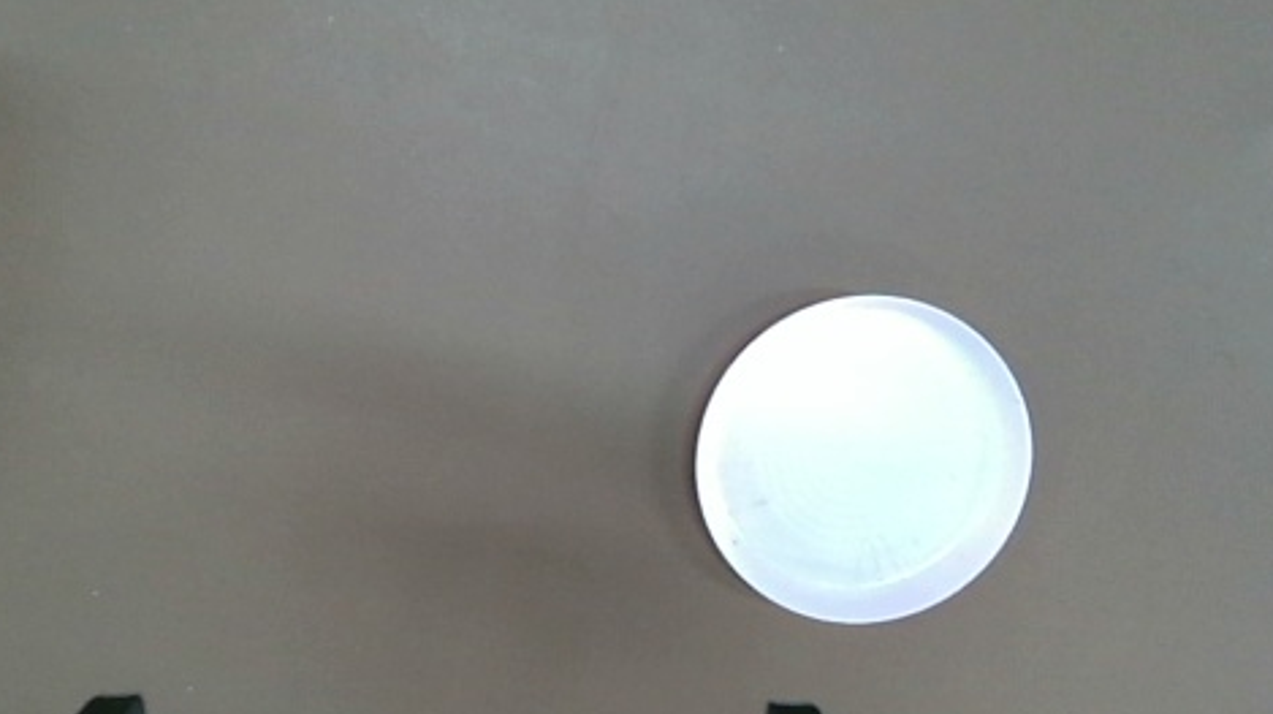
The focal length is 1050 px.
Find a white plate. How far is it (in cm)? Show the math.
Location: (864, 435)
Opposite edges: (696, 460), (1030, 460)
Span in pixels = 1030 - 696 = 334 px
Physical span ≈ 18.6 cm
Distance from the camera = focal length · physical span / span in pixels = 1050 · 18.6 / 334 = 58.5 cm
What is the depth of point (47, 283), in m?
0.582
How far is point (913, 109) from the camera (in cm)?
56.9
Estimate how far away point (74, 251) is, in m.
0.579
